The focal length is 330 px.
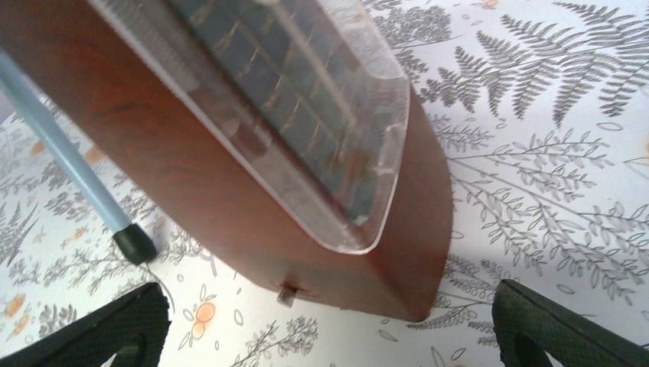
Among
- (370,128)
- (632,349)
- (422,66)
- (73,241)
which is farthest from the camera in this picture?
(73,241)

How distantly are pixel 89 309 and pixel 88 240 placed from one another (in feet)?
0.23

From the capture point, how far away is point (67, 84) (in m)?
0.08

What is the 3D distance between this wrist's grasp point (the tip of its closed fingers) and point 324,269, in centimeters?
2.7

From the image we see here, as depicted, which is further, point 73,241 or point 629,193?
point 73,241

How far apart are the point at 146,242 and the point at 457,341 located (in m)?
0.20

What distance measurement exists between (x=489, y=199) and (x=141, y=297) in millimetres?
150

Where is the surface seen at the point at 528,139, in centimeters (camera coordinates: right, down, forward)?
(10.4, -2.4, 16.8)

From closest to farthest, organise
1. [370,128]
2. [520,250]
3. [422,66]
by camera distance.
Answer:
[370,128]
[520,250]
[422,66]

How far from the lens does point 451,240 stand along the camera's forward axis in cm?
15.7

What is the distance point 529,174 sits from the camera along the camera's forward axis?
15.9 cm

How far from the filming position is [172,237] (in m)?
0.23

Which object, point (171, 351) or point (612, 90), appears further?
point (171, 351)

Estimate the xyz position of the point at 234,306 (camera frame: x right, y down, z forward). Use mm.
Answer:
(-52, 68, 185)

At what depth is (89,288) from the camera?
0.24 metres

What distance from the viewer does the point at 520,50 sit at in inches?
7.89

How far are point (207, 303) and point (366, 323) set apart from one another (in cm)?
9.8

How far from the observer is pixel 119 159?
3.95 inches

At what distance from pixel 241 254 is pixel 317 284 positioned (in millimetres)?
35

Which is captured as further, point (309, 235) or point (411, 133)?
point (411, 133)

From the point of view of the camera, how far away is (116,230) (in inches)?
8.55

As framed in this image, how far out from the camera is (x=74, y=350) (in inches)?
2.47

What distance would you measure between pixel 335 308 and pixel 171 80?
0.13m

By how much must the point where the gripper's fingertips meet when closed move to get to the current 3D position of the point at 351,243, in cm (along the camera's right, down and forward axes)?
(0.6, -1.7, 0.4)

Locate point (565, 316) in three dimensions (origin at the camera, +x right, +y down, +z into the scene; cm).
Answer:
(5.1, 2.8, 6.9)

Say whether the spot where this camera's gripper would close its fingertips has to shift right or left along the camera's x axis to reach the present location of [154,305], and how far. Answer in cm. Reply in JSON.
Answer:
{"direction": "left", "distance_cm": 4.9}

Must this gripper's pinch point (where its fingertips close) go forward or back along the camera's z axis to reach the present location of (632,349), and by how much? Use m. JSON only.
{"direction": "back", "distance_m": 0.037}
